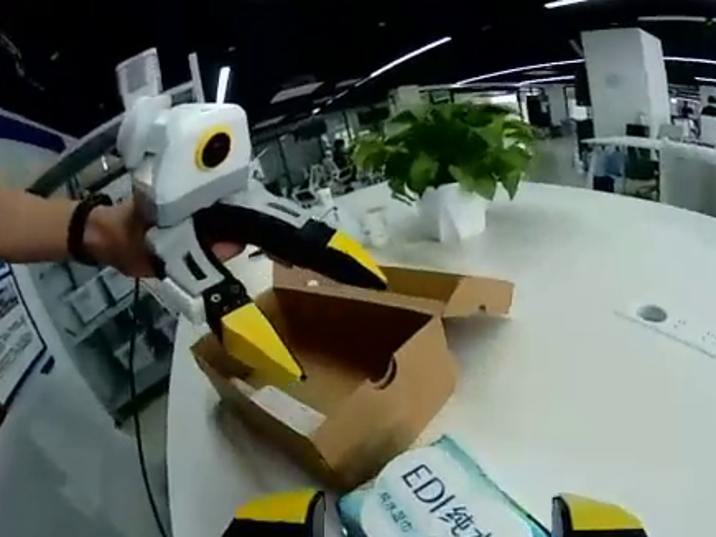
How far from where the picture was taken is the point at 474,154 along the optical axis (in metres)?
0.615

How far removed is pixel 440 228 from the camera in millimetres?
713

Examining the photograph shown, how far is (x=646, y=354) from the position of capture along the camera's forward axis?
0.855 ft

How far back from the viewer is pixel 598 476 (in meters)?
0.174

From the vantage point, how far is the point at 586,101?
4.436 m

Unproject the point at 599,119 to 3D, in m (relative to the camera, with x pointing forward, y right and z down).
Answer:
(4.201, 3.580, -2.633)

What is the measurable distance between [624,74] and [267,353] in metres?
6.010

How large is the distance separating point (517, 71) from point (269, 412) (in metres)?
7.067

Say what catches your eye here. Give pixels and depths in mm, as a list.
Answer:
- wipes pack (445,534): 132 mm
- open shoe box (330,364): 422 mm

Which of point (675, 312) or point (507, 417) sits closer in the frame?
point (507, 417)

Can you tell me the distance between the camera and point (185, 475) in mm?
318

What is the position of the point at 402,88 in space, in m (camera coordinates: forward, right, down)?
(6.364, 0.682, -3.705)

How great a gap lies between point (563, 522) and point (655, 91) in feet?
20.070

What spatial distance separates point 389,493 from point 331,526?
0.311 ft

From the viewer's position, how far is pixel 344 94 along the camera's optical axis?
6.407 meters

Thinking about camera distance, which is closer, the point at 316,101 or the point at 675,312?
the point at 675,312

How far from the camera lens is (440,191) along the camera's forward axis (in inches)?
26.07

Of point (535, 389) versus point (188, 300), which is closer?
point (188, 300)
